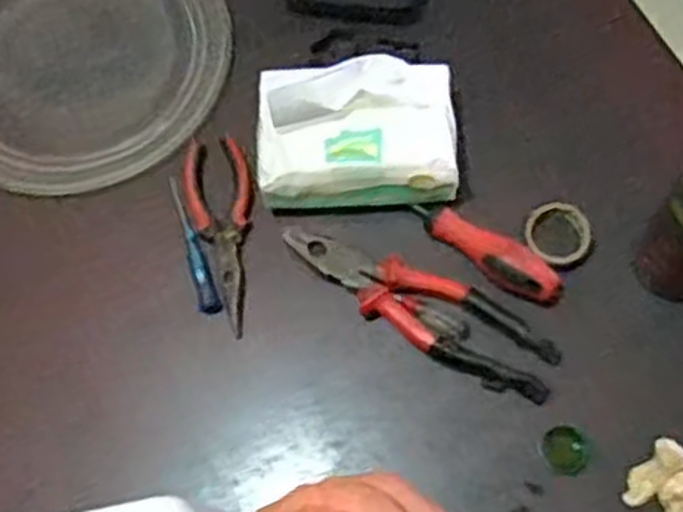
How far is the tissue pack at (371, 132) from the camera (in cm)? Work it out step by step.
Edges: (256, 132), (458, 132)
True size across the view ≈ 14.3 cm
Apparent size = 458 − 256 = 202 px
Focal length ≈ 900 px
Depth = focal length × true size / apparent size = 900 × 14.3 / 202 = 63.7 cm
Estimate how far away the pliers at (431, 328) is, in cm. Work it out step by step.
Edges: (284, 230), (555, 359)
True size across the view ≈ 21.1 cm
Apparent size = √((555 − 284)² + (359 − 230)²) = 300 px
Depth = focal length × true size / apparent size = 900 × 21.1 / 300 = 63.3 cm
